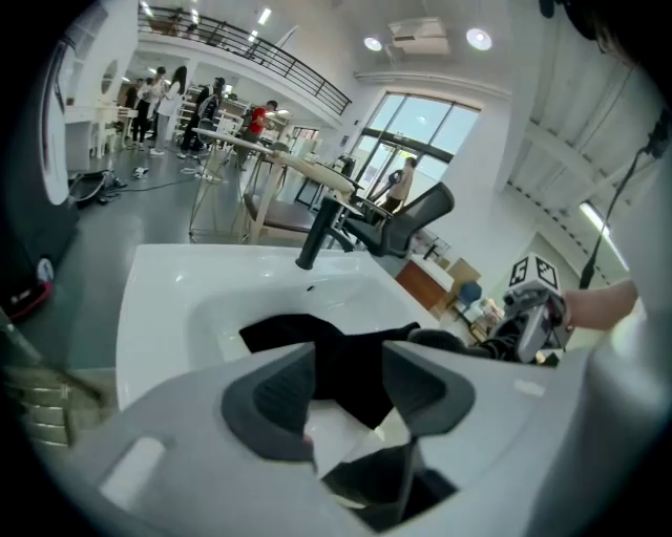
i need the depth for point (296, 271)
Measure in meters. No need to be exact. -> 0.37
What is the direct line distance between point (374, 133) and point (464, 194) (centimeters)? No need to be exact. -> 357
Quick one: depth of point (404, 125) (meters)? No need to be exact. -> 3.66
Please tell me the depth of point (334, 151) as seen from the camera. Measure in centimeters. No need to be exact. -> 479
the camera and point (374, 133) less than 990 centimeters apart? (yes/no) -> Yes.
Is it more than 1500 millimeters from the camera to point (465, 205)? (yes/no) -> Yes.
